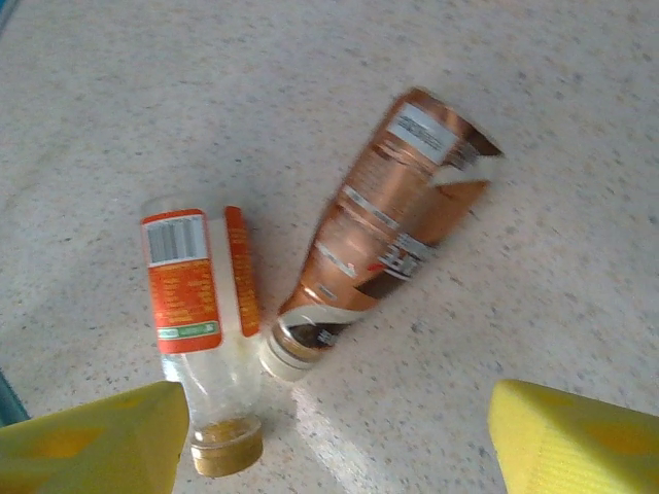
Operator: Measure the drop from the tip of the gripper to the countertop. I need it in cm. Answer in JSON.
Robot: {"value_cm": 14.2}
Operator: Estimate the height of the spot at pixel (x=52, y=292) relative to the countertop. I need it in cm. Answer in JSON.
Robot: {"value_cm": 0.0}
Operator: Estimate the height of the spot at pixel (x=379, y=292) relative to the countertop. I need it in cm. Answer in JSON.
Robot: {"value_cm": 3.7}
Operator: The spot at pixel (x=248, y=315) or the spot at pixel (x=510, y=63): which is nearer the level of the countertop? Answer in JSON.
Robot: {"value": "spot at pixel (x=510, y=63)"}
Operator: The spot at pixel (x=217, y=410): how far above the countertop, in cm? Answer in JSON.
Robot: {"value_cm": 3.3}
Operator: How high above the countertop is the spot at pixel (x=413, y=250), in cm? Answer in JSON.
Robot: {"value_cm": 4.4}
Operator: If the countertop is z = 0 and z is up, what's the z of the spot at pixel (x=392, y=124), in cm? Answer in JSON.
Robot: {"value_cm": 6.0}
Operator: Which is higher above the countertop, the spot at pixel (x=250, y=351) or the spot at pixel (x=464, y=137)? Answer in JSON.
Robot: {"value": "spot at pixel (x=464, y=137)"}
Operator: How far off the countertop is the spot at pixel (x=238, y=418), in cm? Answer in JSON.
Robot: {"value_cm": 2.2}
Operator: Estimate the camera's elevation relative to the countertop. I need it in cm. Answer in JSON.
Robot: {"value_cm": 23.1}
